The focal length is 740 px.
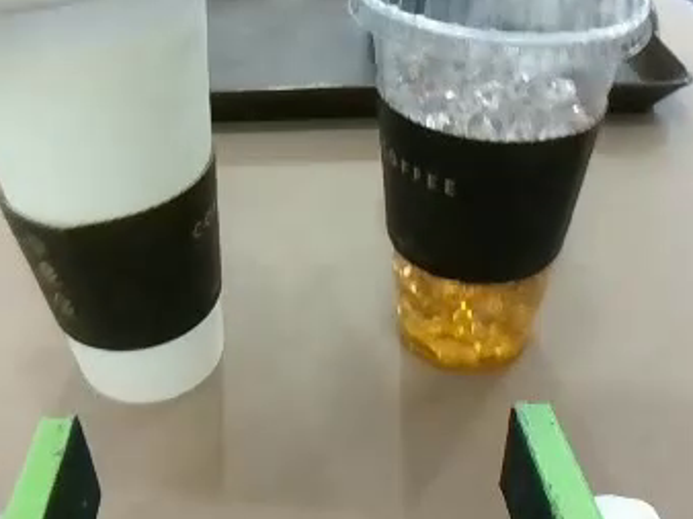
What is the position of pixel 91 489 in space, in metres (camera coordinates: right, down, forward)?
(-0.045, 0.041, 0.121)

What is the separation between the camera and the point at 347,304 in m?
0.318

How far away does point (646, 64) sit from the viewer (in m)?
0.481

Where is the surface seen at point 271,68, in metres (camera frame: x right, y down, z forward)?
(-0.052, -0.130, 0.497)

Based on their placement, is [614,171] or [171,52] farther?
[614,171]

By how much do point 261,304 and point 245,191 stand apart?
8.7cm

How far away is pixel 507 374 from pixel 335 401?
0.068 meters

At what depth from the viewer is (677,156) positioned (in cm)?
40.8

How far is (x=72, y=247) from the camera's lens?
0.714 feet

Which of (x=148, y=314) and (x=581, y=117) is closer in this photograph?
(x=581, y=117)

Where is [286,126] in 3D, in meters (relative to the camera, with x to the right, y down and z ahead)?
(-0.036, -0.079, 0.439)

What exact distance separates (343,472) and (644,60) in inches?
15.06

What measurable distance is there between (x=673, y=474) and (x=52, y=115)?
0.768ft

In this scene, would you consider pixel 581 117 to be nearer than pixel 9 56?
No

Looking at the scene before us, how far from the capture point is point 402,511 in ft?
0.784

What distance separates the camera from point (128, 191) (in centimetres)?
21.0

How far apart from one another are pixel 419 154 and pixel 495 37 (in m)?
0.051

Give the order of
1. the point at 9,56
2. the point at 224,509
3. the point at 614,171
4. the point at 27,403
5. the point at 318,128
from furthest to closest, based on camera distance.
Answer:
the point at 318,128 → the point at 614,171 → the point at 27,403 → the point at 224,509 → the point at 9,56

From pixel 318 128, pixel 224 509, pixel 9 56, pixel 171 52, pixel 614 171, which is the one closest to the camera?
pixel 9 56

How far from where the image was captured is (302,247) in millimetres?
350

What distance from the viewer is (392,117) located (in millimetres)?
224

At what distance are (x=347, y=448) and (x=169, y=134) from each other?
0.126 meters

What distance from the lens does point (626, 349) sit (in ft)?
0.959
